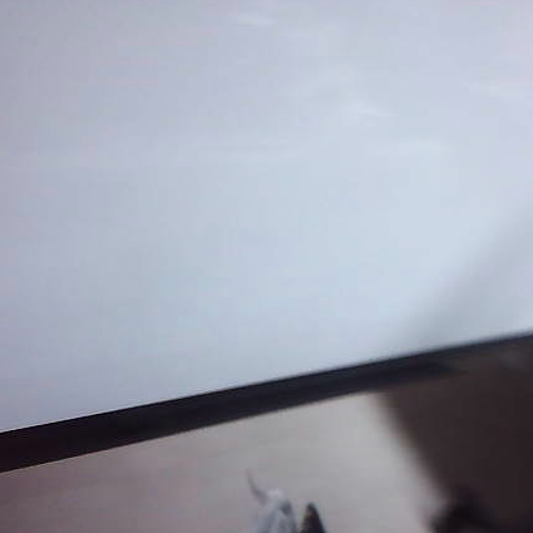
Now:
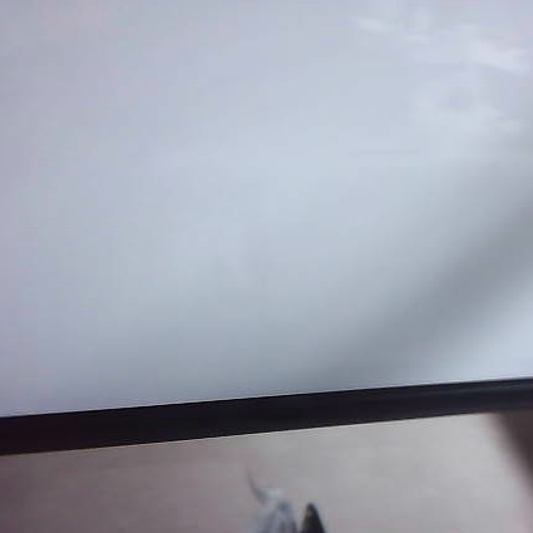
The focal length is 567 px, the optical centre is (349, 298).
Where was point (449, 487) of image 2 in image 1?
[335, 468]
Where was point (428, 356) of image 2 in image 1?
[279, 342]
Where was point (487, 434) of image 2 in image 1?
[368, 412]
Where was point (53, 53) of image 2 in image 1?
out of view
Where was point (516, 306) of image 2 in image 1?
[360, 287]
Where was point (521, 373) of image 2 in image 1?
[372, 350]
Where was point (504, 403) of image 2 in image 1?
[358, 380]
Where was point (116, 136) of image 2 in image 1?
out of view
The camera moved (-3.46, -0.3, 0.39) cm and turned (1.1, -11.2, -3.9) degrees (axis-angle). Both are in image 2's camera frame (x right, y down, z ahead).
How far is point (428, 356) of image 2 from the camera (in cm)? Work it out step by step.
In image 1: (279, 342)
Lens distortion: small
Without the rotation = (279, 342) rotated by (-1.1, 11.2, 3.9) degrees = (387, 352)
Parallax in x = 387 − 428 = -41 px
Pixels from centre = 387 − 349 = 38 px
Depth = (focal length × move right − pixels from centre × move ahead) ÷ parallax = (567 × (-3.46) − 38 × 0.39) ÷ (-41) = (-1961.82 − 14.82) ÷ (-41) = -1976.64 ÷ (-41) = 48.2 cm
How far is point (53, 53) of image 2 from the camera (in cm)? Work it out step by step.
In image 1: out of view, so can't triangulate
Estimated depth ≈ 33.3 cm
